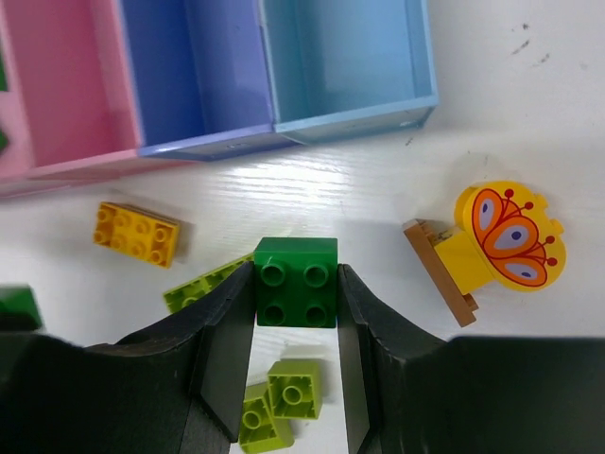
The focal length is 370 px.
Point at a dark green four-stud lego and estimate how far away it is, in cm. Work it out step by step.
Location: (295, 269)
Edges: (294, 327), (296, 239)
Apparent size = sqrt((296 - 294)^2 + (327 - 239)^2) = 88 px
Physical size: about 3.4 cm
Distance = focal length * physical size / apparent size = 370 * 3.4 / 88 = 14.3 cm
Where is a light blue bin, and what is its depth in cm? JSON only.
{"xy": [352, 70], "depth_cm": 23.3}
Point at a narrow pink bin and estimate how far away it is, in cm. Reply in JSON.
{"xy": [68, 113], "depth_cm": 23.6}
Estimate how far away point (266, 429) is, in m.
0.254
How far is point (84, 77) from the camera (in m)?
0.253
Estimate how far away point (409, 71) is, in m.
0.226
